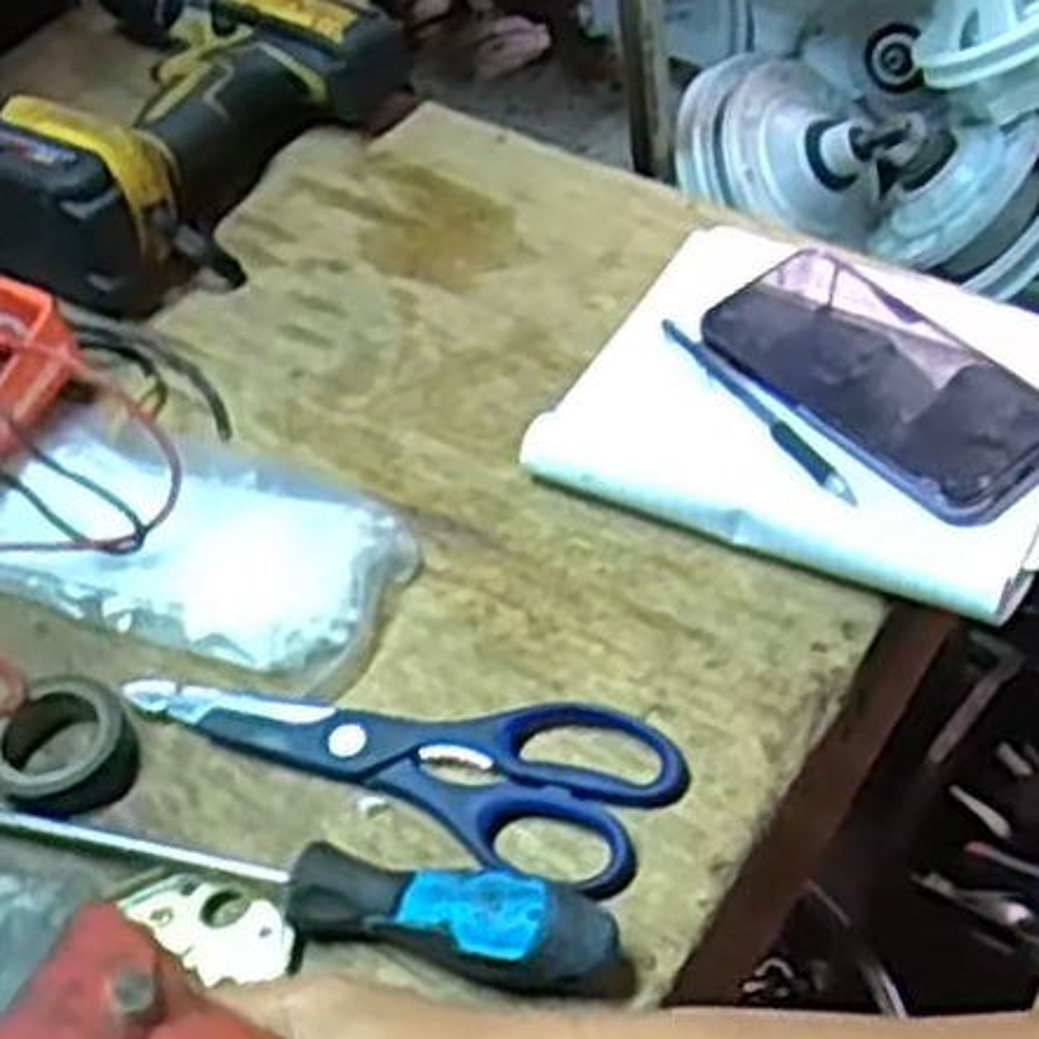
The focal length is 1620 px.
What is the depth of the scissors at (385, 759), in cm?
60.9
